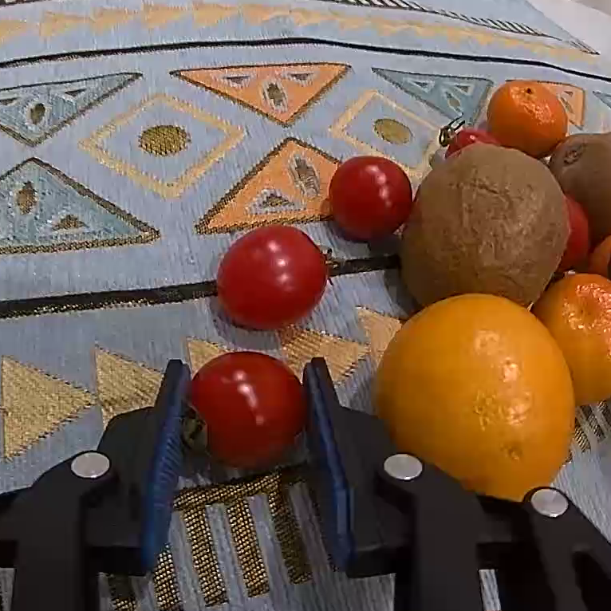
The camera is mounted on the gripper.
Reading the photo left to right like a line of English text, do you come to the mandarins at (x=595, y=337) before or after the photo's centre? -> after
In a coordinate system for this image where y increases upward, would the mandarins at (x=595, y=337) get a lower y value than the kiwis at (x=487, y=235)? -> yes
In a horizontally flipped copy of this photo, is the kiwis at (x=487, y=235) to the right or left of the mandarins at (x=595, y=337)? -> right
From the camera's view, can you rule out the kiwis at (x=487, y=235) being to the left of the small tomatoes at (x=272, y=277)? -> yes
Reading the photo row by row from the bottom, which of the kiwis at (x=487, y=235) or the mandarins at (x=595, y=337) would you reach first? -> the mandarins
